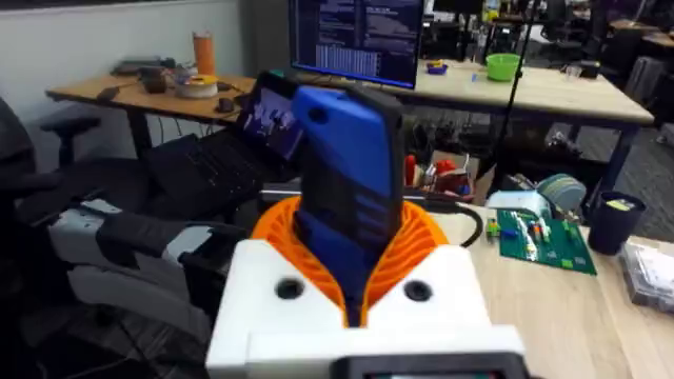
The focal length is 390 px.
> In this picture, how far from the camera is the lit monitor at 358,42?
It's roughly 1.45m from the lens.
> For this image, determine the depth of point 389,181.
Maybe 0.12m.
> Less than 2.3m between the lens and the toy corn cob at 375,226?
No toy corn cob in view, so I can't say.
> What's the camera depth reading for point 581,35?
Its depth is about 5.64m.
